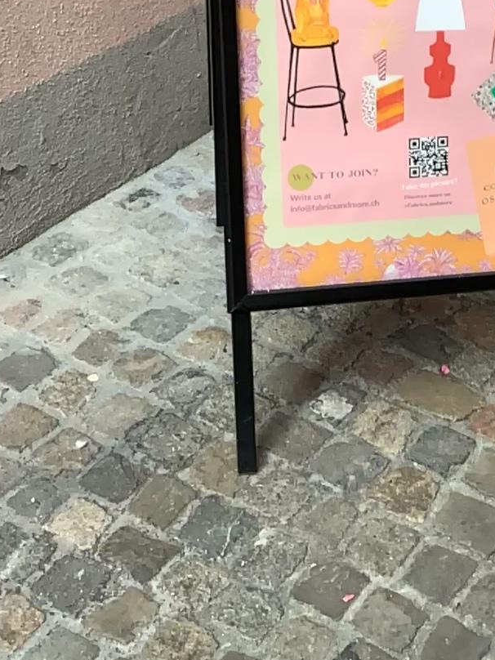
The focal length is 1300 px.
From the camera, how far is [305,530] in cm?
201

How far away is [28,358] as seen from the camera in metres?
2.34

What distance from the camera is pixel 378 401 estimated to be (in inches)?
88.1

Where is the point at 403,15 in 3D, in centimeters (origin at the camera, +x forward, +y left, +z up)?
(187, -23, 46)

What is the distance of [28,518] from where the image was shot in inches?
80.4

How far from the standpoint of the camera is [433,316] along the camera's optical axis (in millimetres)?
2431

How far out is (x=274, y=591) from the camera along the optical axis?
1919mm

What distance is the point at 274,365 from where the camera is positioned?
2300mm

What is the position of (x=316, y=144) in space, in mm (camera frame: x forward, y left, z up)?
(1932, -102, 275)

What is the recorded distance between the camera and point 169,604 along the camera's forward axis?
1.91 m

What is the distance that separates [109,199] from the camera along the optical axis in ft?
8.94
